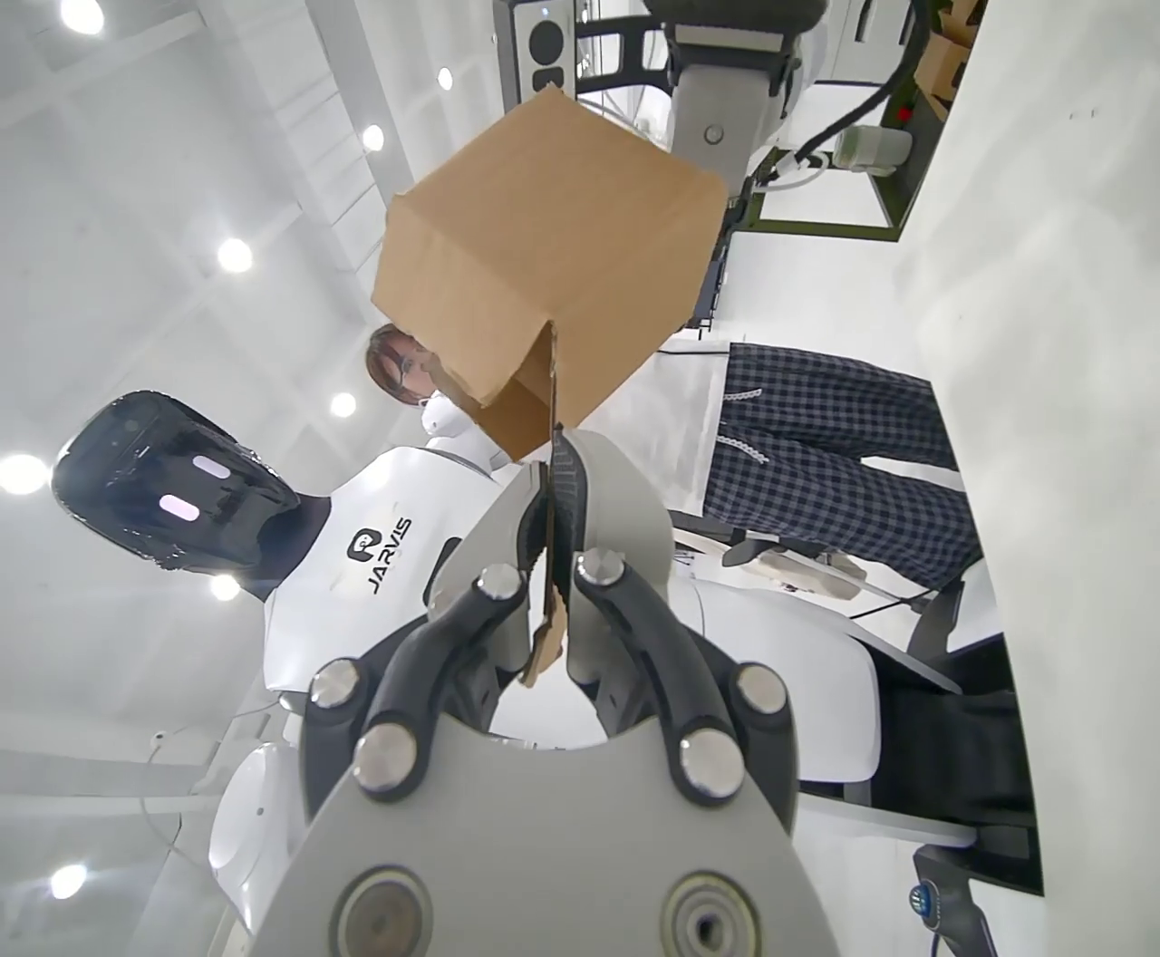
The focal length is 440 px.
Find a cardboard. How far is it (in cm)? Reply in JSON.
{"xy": [944, 61], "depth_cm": 65.1}
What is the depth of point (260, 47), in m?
2.85
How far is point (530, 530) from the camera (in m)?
0.10
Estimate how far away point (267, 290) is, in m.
3.59
